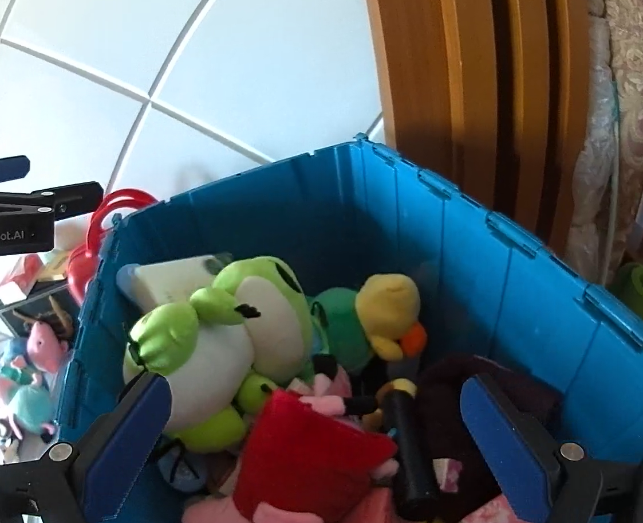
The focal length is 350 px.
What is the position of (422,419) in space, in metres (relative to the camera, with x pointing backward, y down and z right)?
(-0.293, 0.144, 0.094)

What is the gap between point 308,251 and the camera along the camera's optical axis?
1.966 ft

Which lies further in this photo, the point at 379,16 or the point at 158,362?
the point at 379,16

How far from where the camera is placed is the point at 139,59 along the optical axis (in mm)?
525

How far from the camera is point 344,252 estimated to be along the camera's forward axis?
0.625 m

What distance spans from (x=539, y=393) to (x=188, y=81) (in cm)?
71.1

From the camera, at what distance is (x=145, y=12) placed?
476 mm

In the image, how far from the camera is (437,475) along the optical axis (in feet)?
0.742

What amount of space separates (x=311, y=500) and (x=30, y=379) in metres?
0.718

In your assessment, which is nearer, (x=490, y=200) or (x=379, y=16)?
(x=379, y=16)

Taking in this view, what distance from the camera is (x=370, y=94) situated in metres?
0.663

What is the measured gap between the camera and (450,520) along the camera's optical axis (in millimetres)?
225

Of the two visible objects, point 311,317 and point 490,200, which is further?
point 490,200

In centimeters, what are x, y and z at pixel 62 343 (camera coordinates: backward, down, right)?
(-65.9, 19.0, -61.7)

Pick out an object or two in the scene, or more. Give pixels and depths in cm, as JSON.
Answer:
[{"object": "blue container", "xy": [513, 283], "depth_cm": 27.9}, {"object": "red dress", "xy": [290, 489], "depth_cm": 20.1}]

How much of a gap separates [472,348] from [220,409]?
26.9cm

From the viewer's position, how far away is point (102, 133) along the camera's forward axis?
1.913 feet

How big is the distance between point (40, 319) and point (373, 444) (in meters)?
0.797
